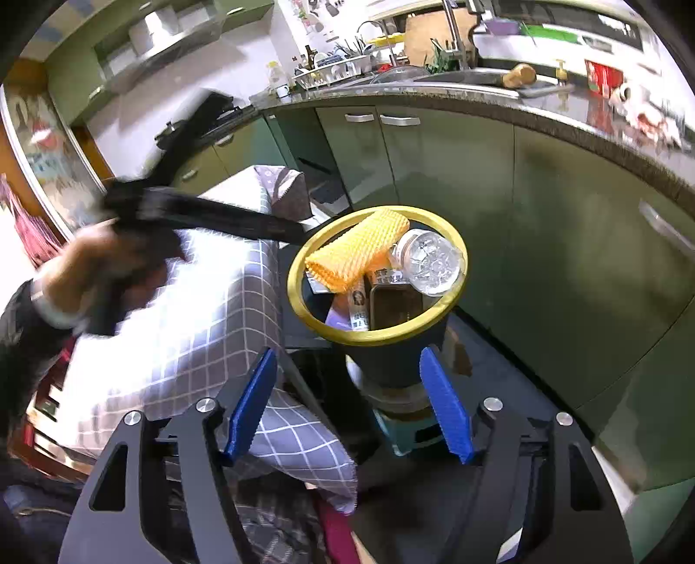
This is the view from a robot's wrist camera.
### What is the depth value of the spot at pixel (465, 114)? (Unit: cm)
38.9cm.

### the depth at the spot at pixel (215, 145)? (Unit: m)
1.454m.

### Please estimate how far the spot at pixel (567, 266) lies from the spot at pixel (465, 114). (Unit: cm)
34.7cm.

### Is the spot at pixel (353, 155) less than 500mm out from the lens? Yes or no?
No.

